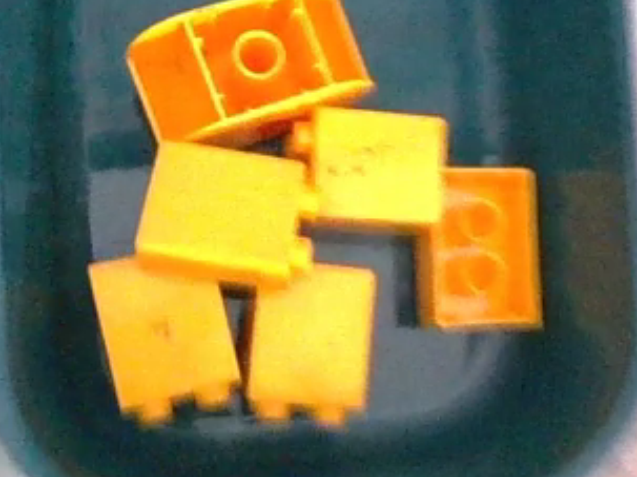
In the depth comparison of point (478, 87) and point (232, 97), the closer one is point (232, 97).
The distance between the lens and point (17, 64) is two hundred seven millimetres.
Given point (545, 185) and point (207, 85), the farther one from the lens is point (545, 185).
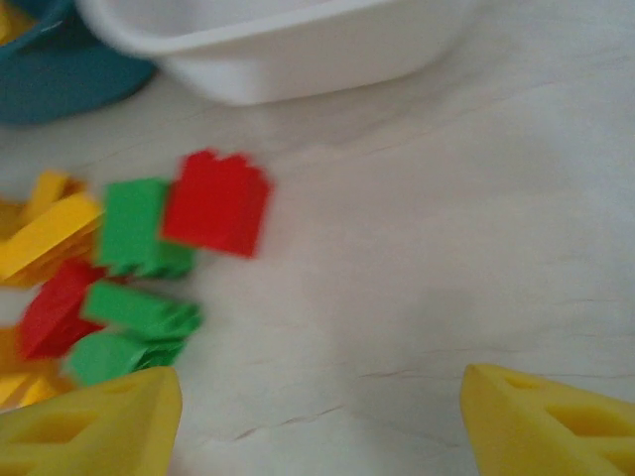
In the depth comparison of point (607, 319) and point (215, 460), the closer one is point (607, 319).
The distance between the lens and point (602, 152) is one hundred fifty millimetres.
Given point (243, 139) and point (403, 284), the farther one from the lens is point (243, 139).
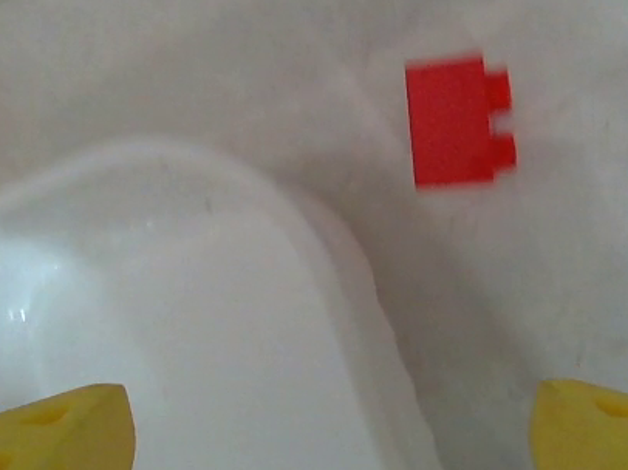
In the depth comparison of point (583, 79) and point (198, 464), the closer one is point (583, 79).
The distance between the lens and point (376, 401) is one hundred ninety-three millimetres.
Given point (3, 393) and point (413, 280), the farther one from the lens is point (3, 393).
